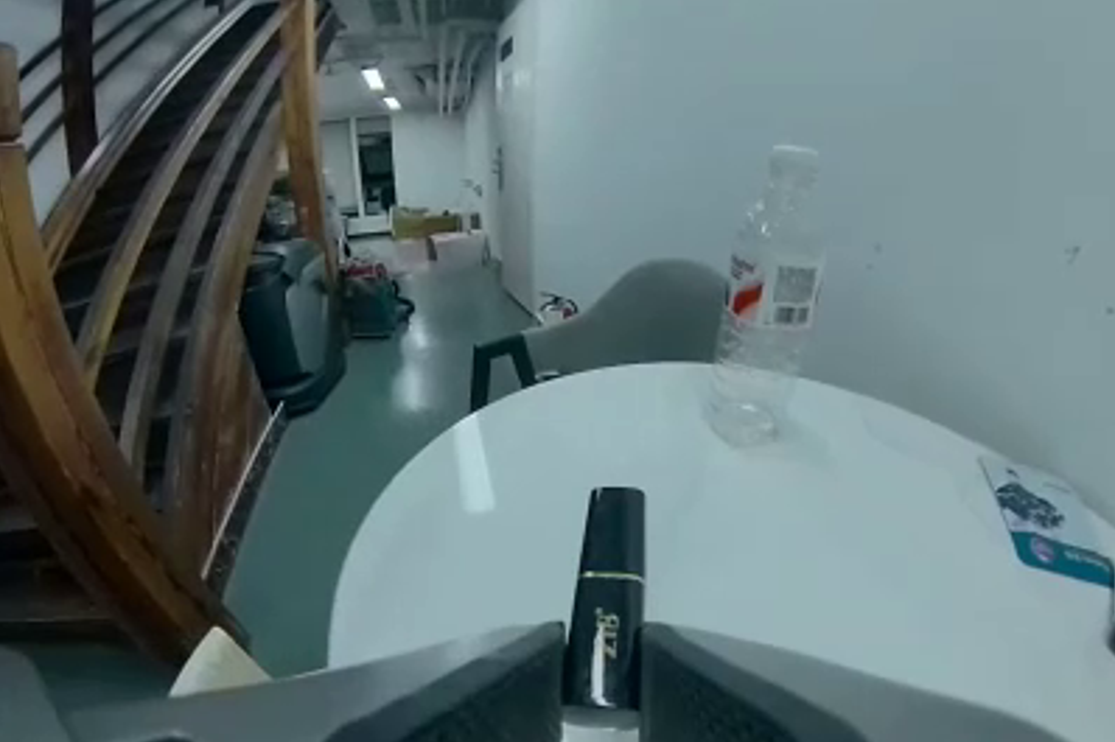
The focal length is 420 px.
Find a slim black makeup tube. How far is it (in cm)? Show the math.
Location: (606, 583)
Opposite edges: (577, 597), (644, 602)
Size in pixels = √((644 - 577)² + (602 - 597)²) = 67 px
True size ≈ 2.0 cm
Depth = focal length × true size / size in pixels = 420 × 2.0 / 67 = 12.5 cm
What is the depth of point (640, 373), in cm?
46.3
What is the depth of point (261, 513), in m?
1.21
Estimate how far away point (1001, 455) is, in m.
0.36
